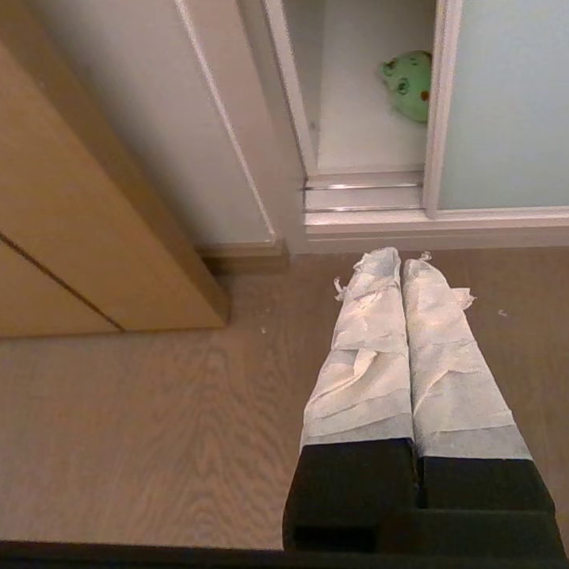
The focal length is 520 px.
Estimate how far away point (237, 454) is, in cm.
72.5
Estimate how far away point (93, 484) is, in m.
0.725
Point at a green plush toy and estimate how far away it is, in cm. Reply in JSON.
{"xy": [407, 68], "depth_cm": 78.5}
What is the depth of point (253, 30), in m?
0.511
